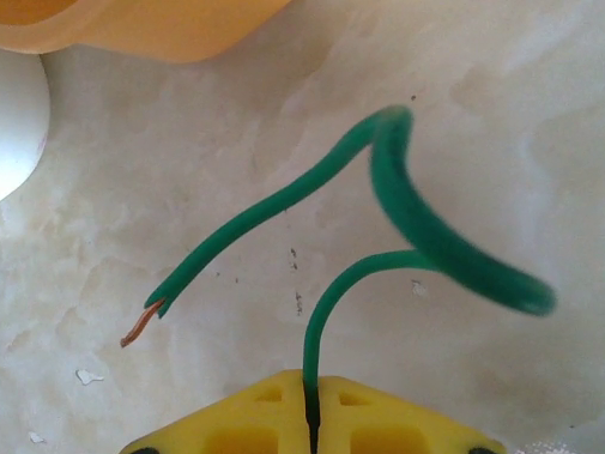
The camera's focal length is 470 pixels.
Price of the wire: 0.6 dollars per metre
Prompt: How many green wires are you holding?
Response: You are holding one green wire.

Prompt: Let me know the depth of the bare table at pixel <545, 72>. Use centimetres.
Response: 11.9 cm

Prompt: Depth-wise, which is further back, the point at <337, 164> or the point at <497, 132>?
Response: the point at <337, 164>

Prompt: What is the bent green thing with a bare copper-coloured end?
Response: A piece of insulated wire

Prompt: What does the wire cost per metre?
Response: The wire costs 0.6 dollars per metre.

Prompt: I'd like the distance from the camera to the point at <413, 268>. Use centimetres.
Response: 13.8 cm

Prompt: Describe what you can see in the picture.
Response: A yellow gripper holds a bent green wire with a bare copper end above a pale, mottled surface, with parts of an orange object and a white object at the upper left.

